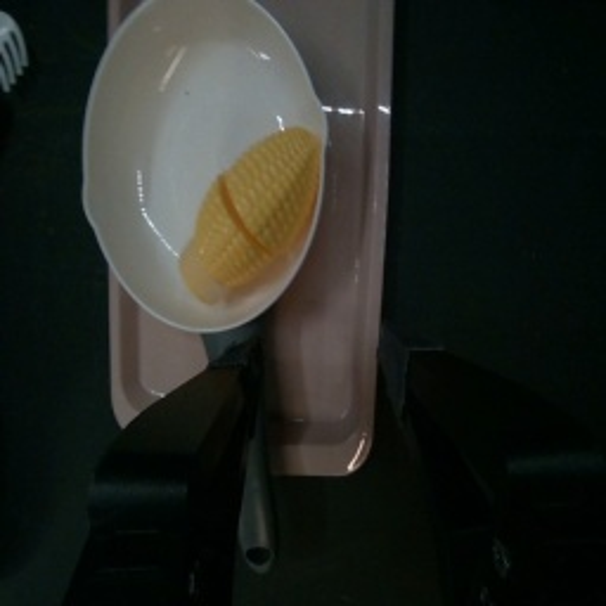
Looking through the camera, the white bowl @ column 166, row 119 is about eighteen centimetres away.
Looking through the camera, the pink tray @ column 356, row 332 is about eighteen centimetres away.
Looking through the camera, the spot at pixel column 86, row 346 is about twenty-two centimetres away.
